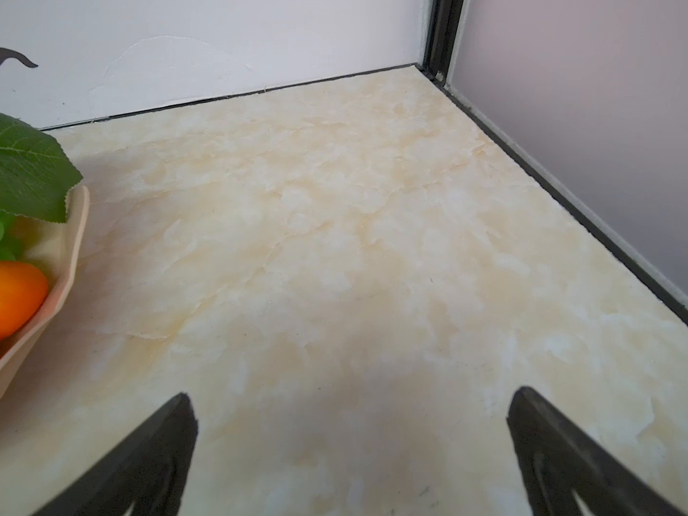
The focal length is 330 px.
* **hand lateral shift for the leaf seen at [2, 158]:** left by 18.5 cm
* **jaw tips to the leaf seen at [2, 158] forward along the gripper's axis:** 10.2 cm
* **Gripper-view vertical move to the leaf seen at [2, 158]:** up
